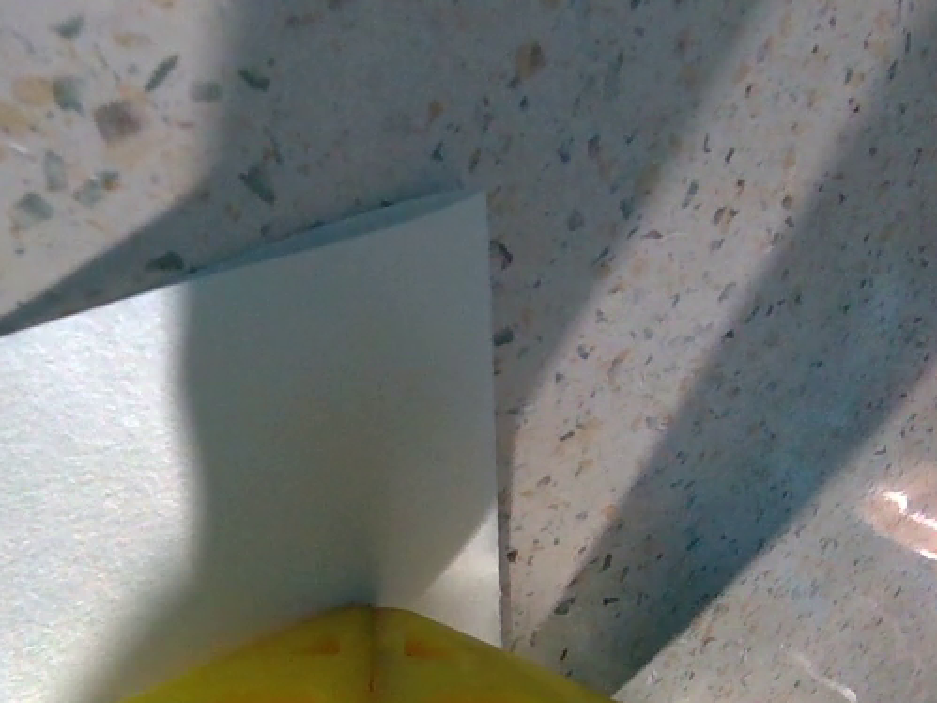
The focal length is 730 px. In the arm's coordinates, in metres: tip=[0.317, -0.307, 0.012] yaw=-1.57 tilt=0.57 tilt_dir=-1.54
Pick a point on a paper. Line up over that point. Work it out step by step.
Paper: pixel (29, 523)
Where the gripper would land: (365, 643)
Gap right in the image ≈ -0.034 m
Gap up in the image ≈ 0.033 m
Image right, in the arm's axes = (cos(yaw), sin(yaw)) = (cos(-1.57), sin(-1.57)) = (0.001, -1.000)
Image up, in the arm's axes = (-sin(yaw), cos(yaw)) = (1.000, 0.001)
Move = gap right × image right + gap up × image up = -0.034 × (0.001, -1.000) + 0.033 × (1.000, 0.001) = (0.033, 0.034) m
Goal = tip + move = (0.317, -0.307) + (0.033, 0.034) = (0.350, -0.273) m
Length of the move = √(0.033² + 0.034²) = 0.047 m
Lined up before the move (within 0.02 m)? 0.047 ≥ 0.02, so no
